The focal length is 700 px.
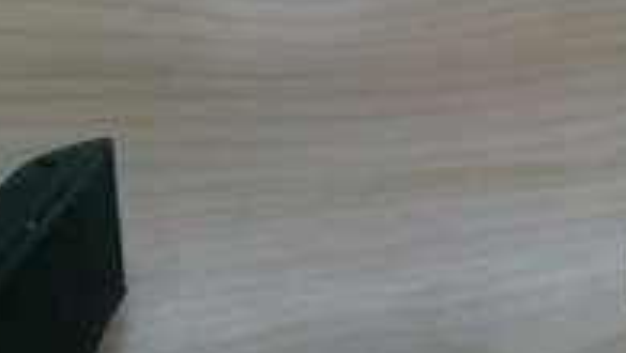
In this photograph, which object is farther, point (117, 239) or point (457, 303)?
point (457, 303)

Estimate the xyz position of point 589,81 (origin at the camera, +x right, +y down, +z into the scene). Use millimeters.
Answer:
(61, -21, 153)

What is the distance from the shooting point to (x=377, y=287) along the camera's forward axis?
0.118 metres

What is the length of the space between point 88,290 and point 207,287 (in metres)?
0.031

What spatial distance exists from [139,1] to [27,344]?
0.088 meters

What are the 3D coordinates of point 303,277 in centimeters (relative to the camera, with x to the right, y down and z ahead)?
(-0.2, 1.7, 11.7)

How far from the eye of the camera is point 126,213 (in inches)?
4.58

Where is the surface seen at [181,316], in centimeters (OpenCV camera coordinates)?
(-2.0, 2.2, 10.9)

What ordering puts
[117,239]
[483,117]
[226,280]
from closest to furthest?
[117,239] < [226,280] < [483,117]

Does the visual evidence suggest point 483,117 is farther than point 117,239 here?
Yes

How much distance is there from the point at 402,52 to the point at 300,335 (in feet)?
0.216

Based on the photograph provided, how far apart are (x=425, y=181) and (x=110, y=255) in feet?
0.204

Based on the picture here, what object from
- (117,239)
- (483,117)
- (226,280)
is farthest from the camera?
(483,117)

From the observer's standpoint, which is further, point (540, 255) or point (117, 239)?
point (540, 255)

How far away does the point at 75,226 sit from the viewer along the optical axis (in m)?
0.080

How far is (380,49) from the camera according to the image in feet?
0.479

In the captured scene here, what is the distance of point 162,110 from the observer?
0.419ft

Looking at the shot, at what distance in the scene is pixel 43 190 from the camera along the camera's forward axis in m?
0.078

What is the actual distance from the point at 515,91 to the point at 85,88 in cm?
8.7

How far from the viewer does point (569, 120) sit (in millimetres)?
146

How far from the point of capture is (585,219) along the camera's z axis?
13.4 cm

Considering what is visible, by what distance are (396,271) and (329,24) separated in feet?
0.185

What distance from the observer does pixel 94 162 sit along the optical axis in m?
0.086
